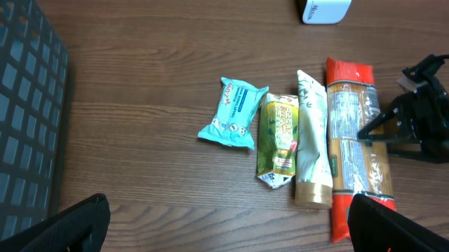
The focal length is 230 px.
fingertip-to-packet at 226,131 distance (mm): 249
